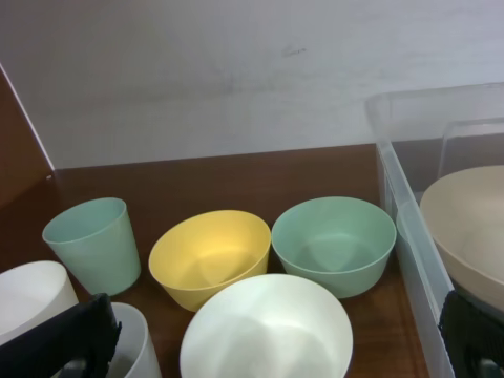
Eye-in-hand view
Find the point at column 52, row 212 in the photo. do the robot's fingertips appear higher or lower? Lower
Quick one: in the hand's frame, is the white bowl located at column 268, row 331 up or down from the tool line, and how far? Down by 6.3 inches
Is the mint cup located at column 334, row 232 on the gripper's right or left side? Right
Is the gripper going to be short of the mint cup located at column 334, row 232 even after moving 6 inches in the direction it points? Yes
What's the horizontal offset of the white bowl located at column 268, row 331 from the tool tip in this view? Left by 0.5 inches
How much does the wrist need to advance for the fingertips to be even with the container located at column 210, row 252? Approximately 9.7 inches
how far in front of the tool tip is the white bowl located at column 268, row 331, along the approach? Approximately 5.2 inches
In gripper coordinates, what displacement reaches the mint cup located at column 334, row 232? Right by 2.3 inches, down by 5.6 inches, forward by 10.1 inches
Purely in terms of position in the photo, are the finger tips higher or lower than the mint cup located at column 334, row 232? Lower
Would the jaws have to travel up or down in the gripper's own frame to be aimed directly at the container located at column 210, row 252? Down
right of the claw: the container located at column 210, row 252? No
